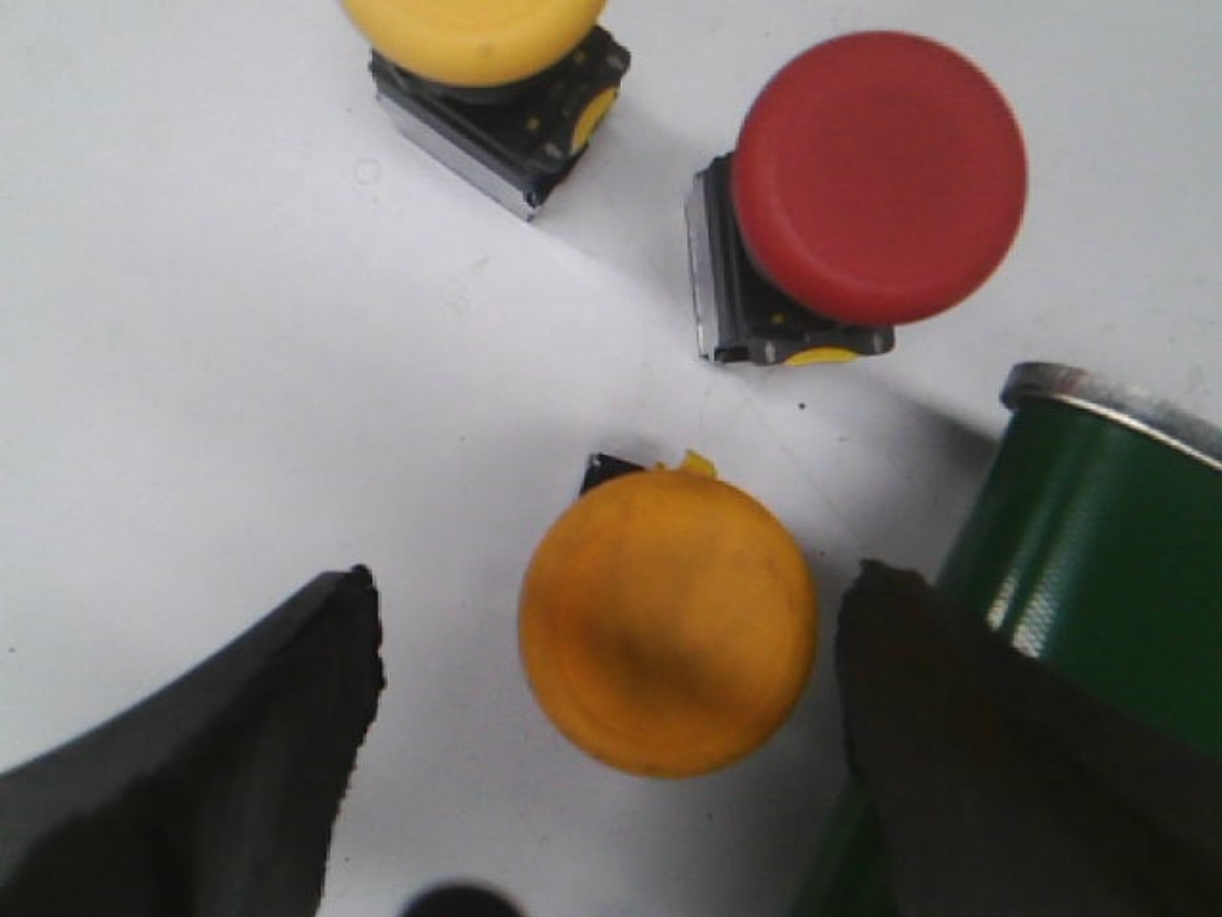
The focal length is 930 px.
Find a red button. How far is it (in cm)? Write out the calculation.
Pixel: (881, 161)
Opposite edges: (732, 178), (1024, 178)
Size in the image = 1024 − 732 = 292 px
Real size ≈ 3.8 cm
Depth = focal length × real size / size in the image = 930 × 3.8 / 292 = 12.1 cm
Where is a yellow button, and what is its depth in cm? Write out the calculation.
Pixel: (455, 42)
Opposite edges: (371, 43), (577, 43)
Size in the image = 577 − 371 = 206 px
Real size ≈ 2.7 cm
Depth = focal length × real size / size in the image = 930 × 2.7 / 206 = 12.2 cm
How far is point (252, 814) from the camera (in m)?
0.084
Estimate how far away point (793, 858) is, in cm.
19.1
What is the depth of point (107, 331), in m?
0.189
